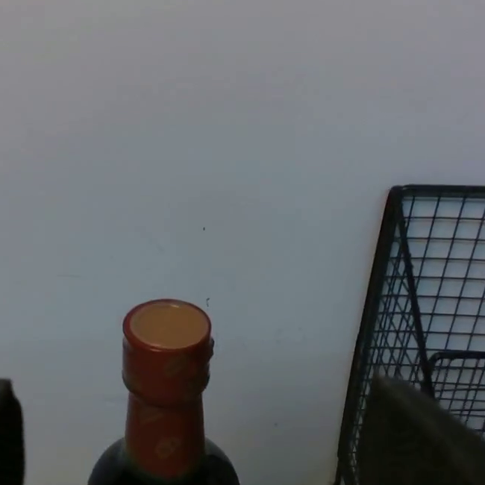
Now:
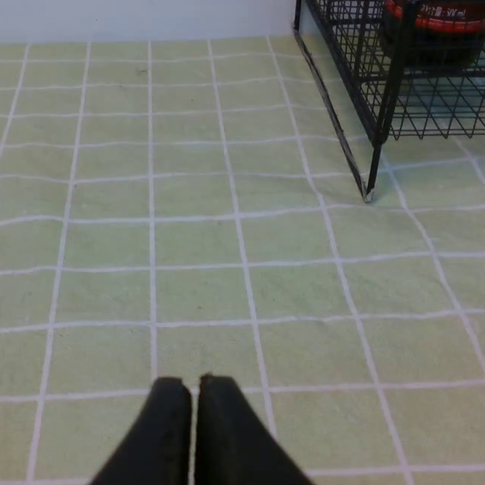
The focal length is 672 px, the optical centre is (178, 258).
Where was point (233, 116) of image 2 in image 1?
out of view
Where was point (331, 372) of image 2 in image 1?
out of view
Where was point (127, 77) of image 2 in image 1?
out of view
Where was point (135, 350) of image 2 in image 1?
out of view
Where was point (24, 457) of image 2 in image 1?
out of view
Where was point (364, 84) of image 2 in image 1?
out of view
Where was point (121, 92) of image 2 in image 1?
out of view
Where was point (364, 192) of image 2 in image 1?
out of view
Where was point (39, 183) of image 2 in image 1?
out of view
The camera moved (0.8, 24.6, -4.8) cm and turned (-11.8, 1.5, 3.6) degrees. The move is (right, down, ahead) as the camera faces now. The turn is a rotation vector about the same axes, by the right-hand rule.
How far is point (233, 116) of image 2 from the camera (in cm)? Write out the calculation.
In image 1: out of view, so can't triangulate
Estimated depth: about 44.1 cm
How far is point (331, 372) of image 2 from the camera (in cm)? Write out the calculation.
In image 1: out of view, so can't triangulate
Estimated depth: about 28.5 cm
